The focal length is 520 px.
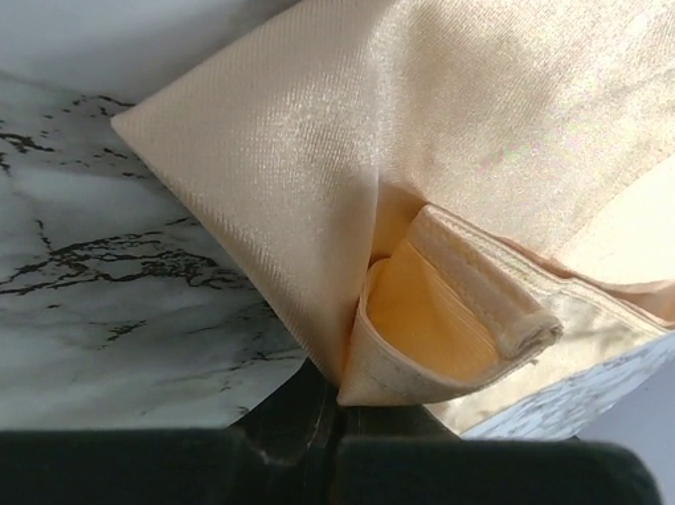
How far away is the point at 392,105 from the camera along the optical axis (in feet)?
0.291

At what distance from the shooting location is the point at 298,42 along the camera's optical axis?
0.243ft

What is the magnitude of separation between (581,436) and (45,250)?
2.378ft

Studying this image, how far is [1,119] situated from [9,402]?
66 mm

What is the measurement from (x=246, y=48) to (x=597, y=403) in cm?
57.9

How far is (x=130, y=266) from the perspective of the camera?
0.097 meters

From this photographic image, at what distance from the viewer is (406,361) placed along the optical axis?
0.281 ft

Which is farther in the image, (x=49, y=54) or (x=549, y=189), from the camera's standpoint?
(x=549, y=189)

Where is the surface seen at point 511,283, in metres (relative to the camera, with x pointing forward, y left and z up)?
(0.094, -0.032, -0.006)

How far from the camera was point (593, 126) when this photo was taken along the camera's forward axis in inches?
4.90

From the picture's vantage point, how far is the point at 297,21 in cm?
7.3

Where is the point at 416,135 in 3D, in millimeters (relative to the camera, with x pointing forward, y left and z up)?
(98, -15, 22)

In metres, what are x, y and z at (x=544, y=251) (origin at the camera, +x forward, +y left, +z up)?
(0.159, -0.065, 0.000)

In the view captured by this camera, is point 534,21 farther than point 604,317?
No

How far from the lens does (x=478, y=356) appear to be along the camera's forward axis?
93mm

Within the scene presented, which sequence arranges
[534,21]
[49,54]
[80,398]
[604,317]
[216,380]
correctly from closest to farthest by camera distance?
[49,54] < [534,21] < [80,398] < [216,380] < [604,317]

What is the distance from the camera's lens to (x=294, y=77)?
0.250 ft

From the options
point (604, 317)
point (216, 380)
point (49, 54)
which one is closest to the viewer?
point (49, 54)

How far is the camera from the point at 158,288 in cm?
10.4

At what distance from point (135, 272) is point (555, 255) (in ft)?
0.416

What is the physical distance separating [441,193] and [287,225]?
41 millimetres

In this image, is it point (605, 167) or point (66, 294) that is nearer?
point (66, 294)

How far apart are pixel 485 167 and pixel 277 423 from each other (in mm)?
72
